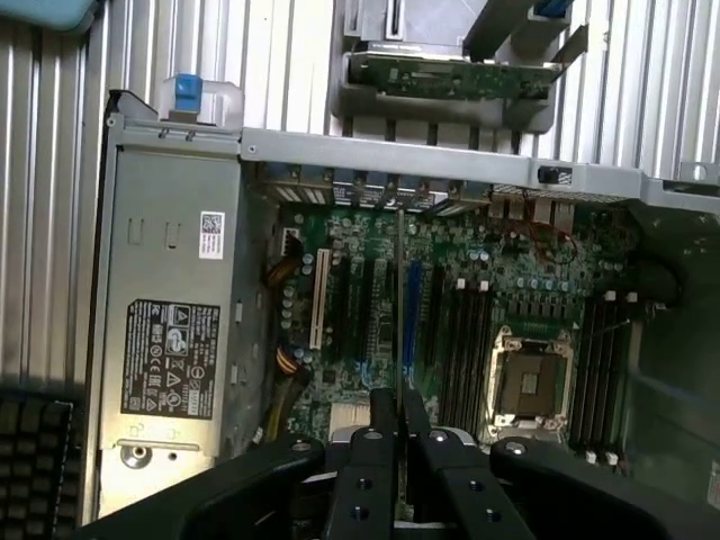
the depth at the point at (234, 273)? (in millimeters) Roughly 251 mm.
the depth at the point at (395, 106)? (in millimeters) Roughly 399 mm.
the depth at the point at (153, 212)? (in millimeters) Roughly 240 mm.
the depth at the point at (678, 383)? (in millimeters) Roughly 355 mm.
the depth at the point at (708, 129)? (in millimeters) Roughly 428 mm.
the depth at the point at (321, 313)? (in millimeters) Roughly 384 mm.
